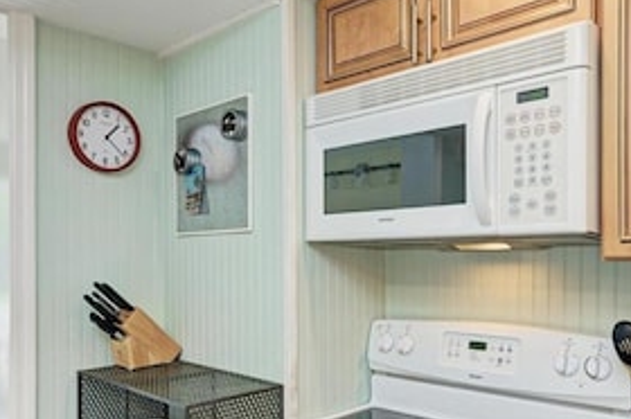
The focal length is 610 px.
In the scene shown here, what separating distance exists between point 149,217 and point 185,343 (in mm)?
466

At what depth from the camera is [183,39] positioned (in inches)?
82.2

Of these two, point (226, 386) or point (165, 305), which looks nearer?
point (226, 386)

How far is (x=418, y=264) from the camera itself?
6.10ft

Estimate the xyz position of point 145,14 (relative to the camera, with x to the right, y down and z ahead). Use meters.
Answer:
(-0.51, -0.58, 1.89)

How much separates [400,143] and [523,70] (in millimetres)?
342

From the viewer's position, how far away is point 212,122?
2008 millimetres

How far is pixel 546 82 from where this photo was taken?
1.23m

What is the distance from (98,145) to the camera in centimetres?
204

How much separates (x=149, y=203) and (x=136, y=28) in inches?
23.0

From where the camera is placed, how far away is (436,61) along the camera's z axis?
1481mm

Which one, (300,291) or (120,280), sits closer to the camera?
(300,291)

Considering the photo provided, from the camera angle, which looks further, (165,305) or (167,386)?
(165,305)

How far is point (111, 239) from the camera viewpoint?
2.06 meters

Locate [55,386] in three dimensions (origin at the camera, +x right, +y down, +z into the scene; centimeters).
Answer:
(-81, 56, 188)

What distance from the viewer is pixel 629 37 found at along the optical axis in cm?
118

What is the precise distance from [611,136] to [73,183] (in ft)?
5.16

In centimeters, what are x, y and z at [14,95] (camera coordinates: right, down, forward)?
(-89, -33, 185)

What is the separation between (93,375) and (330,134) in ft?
3.49

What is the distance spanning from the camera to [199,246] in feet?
6.63

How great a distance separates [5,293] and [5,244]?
0.15 meters
